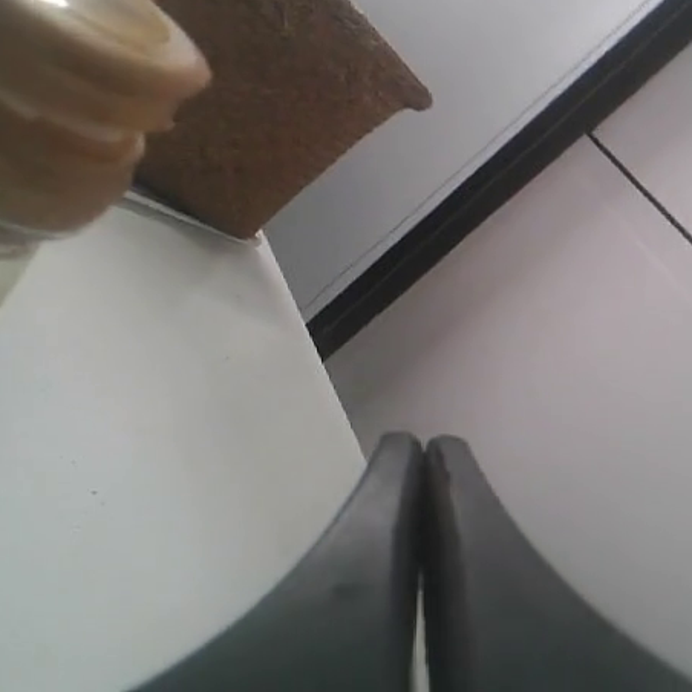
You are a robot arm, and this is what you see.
- alignment offset from the gripper axis to the bottle near [60, 63] (centimeters; positive means right and down): [-4.4, -6.5]
